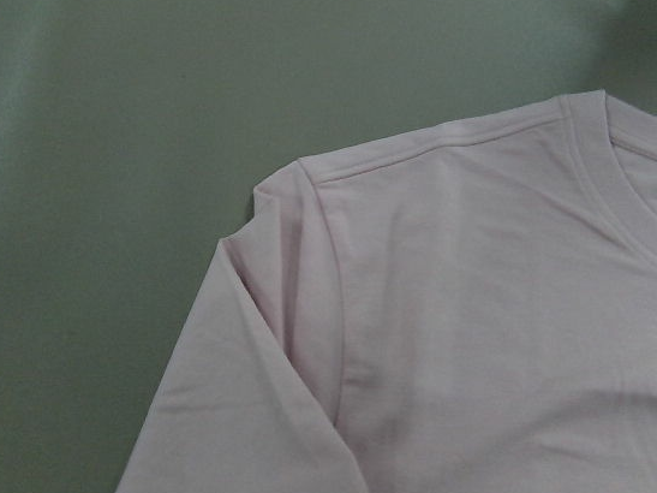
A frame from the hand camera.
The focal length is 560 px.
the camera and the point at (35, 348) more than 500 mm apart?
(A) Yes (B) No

(B)

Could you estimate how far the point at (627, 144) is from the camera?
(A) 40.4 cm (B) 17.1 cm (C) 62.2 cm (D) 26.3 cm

(D)

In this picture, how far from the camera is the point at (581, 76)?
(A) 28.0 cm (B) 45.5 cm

(A)

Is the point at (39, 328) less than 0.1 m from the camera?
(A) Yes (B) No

(B)

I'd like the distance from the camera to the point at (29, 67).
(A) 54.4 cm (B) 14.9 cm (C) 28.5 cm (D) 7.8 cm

(C)

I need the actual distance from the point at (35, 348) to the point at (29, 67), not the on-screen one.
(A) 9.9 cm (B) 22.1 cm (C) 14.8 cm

(C)

